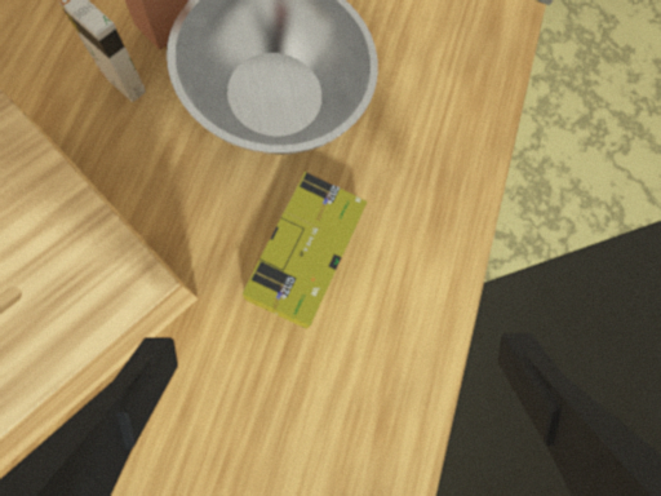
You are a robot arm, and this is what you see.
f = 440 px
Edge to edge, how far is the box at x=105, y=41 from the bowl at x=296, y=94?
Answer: around 1.8 centimeters
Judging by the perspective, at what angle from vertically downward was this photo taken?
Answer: around 16 deg
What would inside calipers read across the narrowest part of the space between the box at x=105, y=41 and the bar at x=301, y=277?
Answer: around 10.0 centimeters
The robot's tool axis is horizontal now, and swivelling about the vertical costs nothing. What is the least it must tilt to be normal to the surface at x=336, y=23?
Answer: around 29 deg
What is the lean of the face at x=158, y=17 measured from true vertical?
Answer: around 0 deg
